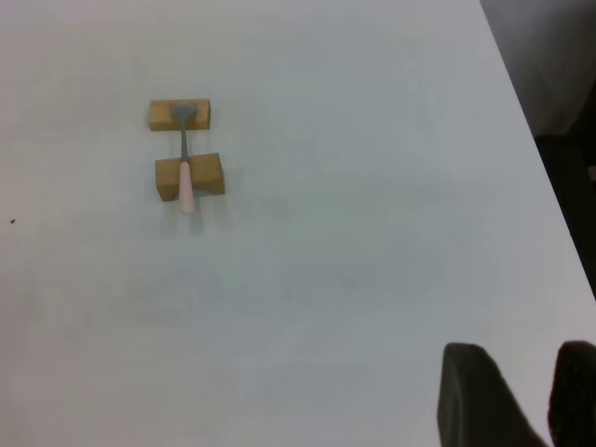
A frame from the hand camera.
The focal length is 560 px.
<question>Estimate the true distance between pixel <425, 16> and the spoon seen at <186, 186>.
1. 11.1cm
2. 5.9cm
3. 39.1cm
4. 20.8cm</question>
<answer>3</answer>
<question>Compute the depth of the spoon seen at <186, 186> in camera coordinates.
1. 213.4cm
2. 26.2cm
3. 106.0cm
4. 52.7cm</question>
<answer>4</answer>
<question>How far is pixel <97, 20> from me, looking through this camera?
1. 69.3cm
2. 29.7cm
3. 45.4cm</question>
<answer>1</answer>
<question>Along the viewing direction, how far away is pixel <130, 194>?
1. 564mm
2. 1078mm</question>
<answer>1</answer>
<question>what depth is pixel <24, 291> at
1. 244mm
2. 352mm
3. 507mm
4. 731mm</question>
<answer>3</answer>
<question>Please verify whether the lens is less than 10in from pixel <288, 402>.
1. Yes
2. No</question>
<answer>2</answer>
